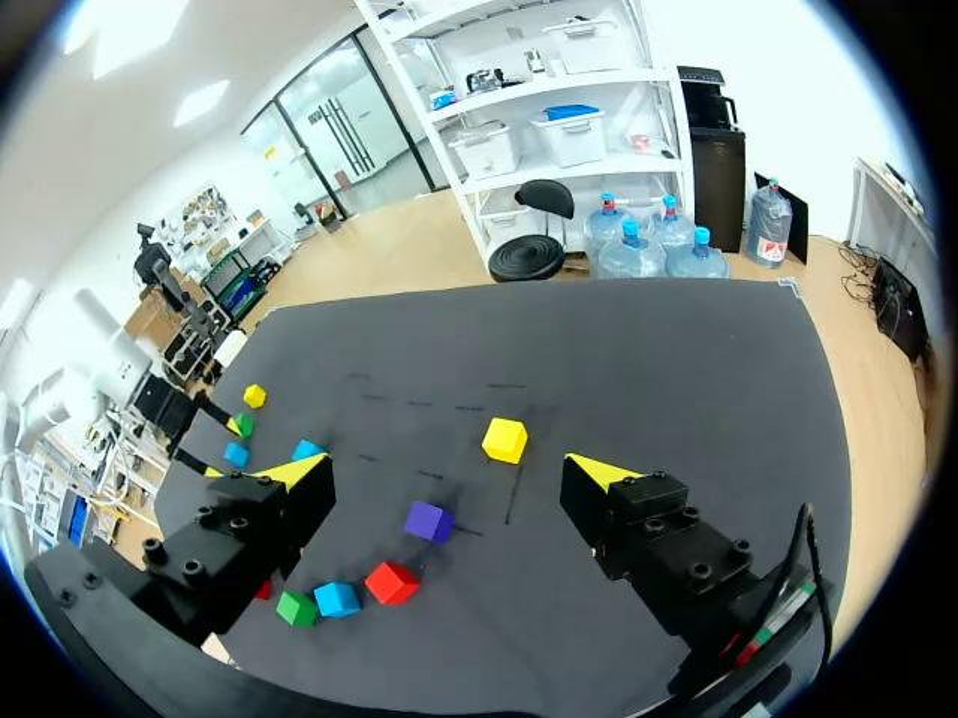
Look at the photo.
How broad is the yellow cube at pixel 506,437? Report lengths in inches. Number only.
1.4

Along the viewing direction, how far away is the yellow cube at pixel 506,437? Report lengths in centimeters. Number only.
27.4

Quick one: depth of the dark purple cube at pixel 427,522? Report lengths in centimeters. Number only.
24.0

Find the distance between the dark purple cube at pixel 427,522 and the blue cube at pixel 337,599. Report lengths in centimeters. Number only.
12.3

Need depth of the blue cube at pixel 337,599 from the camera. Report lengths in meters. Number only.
0.207

